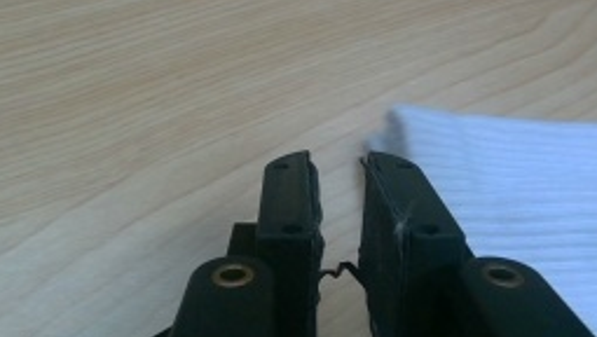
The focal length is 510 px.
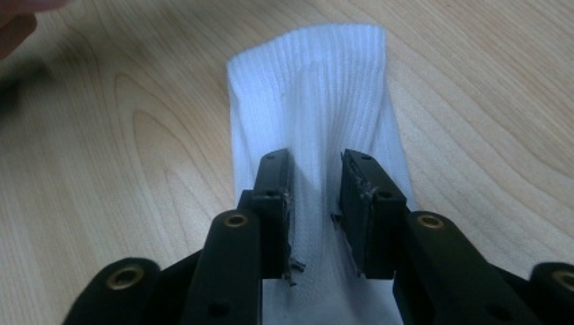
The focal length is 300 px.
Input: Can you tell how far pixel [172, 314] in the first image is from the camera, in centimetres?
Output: 12.6 centimeters
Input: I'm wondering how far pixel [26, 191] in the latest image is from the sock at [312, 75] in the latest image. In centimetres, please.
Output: 15.1 centimeters
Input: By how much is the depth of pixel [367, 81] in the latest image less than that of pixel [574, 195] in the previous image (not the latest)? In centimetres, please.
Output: 4.2 centimeters
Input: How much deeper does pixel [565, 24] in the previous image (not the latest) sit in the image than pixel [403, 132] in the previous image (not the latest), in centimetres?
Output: 4.4 centimeters
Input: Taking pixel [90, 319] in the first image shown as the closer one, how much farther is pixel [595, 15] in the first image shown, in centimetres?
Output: 7.5 centimeters
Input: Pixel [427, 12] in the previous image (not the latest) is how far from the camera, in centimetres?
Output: 19.1 centimeters
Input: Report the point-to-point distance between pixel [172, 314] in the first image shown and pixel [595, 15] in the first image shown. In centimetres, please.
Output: 18.9 centimeters
